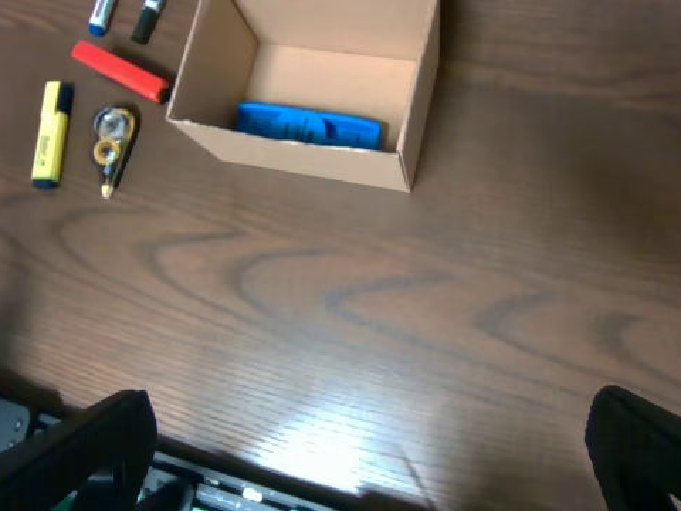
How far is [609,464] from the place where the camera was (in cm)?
8.3

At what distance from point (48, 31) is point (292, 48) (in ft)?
0.963

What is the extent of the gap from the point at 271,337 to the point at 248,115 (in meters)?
0.208

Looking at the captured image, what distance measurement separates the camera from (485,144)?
0.410 metres

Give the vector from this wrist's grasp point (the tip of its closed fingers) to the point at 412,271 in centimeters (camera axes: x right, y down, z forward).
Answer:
(5.9, -2.0, 31.1)

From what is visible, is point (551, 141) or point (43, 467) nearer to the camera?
point (43, 467)

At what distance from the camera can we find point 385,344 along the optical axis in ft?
1.318

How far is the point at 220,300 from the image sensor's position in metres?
0.441

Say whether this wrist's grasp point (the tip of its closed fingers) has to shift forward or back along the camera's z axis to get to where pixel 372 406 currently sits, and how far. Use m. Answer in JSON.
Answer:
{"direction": "forward", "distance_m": 0.301}

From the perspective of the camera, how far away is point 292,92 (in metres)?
0.458

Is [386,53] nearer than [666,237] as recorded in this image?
No

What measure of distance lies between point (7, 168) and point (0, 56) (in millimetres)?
139

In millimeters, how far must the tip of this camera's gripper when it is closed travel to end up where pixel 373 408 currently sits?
317

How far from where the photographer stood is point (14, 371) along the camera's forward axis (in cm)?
47.6

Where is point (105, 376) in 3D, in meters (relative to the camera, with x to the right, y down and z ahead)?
(-0.225, 0.117, 0.454)

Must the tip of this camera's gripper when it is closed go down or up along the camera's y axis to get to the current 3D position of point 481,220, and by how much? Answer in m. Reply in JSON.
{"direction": "up", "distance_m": 0.065}

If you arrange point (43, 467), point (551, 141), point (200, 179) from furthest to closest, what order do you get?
point (200, 179)
point (551, 141)
point (43, 467)

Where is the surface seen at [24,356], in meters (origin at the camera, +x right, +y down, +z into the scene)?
(-0.315, 0.102, 0.476)

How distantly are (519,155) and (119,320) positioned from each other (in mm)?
409

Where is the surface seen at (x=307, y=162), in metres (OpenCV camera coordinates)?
(-0.028, -0.079, 0.392)

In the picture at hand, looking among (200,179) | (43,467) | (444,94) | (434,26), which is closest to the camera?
(43,467)

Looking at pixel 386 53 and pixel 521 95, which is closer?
pixel 521 95

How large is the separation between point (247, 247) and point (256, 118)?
0.398 feet

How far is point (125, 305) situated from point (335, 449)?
24.5 cm

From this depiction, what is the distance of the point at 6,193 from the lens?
512 millimetres

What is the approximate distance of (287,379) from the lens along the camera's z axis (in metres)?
0.415

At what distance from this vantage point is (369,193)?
426 mm
